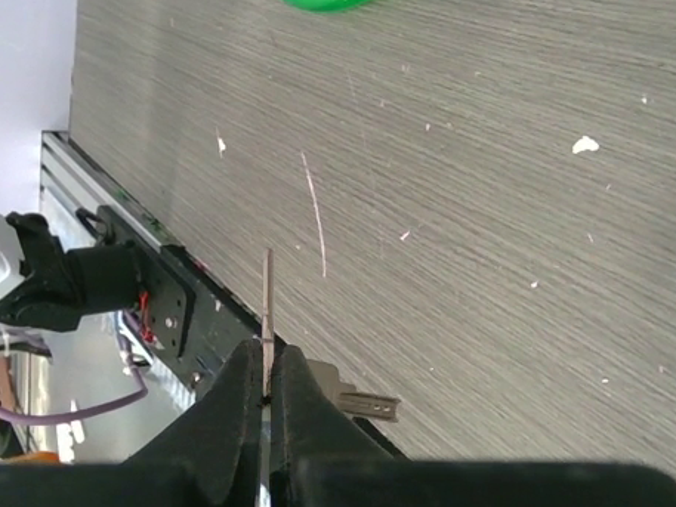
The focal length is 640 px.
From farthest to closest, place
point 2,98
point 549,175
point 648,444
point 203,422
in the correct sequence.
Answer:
point 2,98 > point 549,175 > point 648,444 > point 203,422

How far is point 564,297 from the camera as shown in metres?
0.281

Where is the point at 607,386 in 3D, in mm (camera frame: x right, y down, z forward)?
(110, 55, 271)

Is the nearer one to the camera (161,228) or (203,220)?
(203,220)

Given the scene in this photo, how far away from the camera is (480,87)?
0.303 metres

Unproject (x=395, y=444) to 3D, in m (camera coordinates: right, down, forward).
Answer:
(0.032, 0.109, 0.367)

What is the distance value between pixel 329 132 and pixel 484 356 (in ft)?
0.524

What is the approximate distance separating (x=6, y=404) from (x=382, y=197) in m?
0.953

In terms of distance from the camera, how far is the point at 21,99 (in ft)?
2.456

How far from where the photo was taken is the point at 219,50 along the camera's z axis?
466 mm

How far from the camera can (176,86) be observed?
51.7cm

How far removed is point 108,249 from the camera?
0.566 meters

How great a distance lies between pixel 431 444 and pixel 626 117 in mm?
189

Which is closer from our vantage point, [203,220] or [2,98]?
[203,220]

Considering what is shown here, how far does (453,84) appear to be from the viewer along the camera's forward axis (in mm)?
314

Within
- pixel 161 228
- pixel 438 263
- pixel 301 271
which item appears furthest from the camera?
pixel 161 228

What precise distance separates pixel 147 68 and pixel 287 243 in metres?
0.242

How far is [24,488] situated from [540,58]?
285 mm

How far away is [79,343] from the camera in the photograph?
0.759 meters

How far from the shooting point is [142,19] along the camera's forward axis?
1.807ft

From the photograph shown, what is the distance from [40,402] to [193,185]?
0.601 metres

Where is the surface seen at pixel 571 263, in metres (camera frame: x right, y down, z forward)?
(0.097, 0.005, 0.278)
